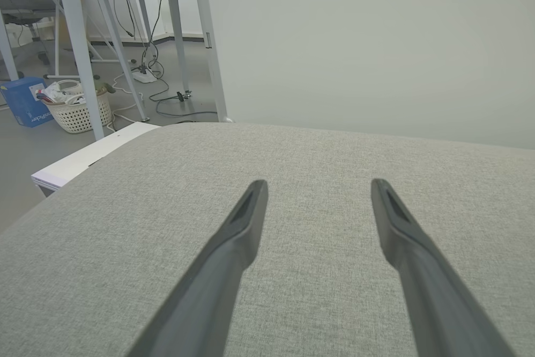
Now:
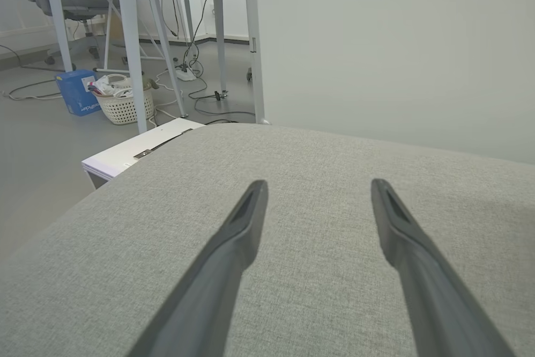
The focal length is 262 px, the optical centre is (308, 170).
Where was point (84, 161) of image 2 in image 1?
[35, 175]
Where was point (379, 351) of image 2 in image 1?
[333, 343]
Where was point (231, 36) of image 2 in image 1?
[191, 34]
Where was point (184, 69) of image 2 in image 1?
[143, 71]
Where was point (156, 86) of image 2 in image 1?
[113, 90]
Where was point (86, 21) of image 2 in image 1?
[31, 25]
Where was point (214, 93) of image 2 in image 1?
[177, 94]
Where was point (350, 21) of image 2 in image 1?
[305, 13]
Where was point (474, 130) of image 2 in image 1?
[433, 115]
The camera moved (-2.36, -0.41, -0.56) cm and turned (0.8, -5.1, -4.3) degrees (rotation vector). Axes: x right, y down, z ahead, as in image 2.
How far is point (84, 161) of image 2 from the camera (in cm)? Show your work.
Same point in image 1: (35, 175)
Lens distortion: too large to triangulate
Depth by eye ≈ 67.6 cm
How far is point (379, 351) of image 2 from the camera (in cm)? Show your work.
Same point in image 1: (333, 343)
Lens distortion: small
Without the rotation = (333, 343) rotated by (-0.8, 5.1, 4.3) degrees = (344, 352)
Parallax in x = 344 - 379 = -35 px
Pixels from centre = 344 - 308 = 36 px
Depth = (focal length * move right - pixels from centre * move ahead) / parallax = (262 * (-2.36) - 36 * (-0.56)) / (-35) = (-618.32 - (-20.16)) / (-35) = -598.16 / (-35) = 17.1 cm
